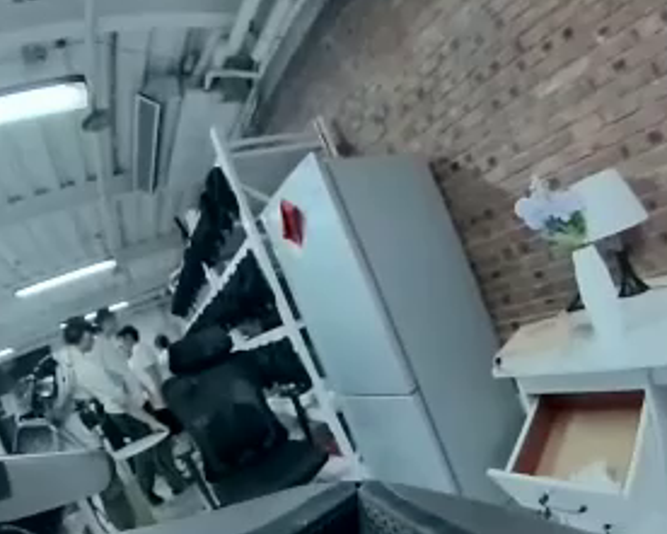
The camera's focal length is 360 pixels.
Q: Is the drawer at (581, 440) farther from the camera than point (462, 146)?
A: no
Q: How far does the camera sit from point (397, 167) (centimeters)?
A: 137.2 centimeters
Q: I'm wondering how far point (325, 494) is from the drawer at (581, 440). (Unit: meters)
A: 0.934 meters
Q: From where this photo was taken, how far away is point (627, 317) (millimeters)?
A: 731 millimeters
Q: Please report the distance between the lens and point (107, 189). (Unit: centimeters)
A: 293.9 centimeters
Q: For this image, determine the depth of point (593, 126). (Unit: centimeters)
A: 96.7 centimeters
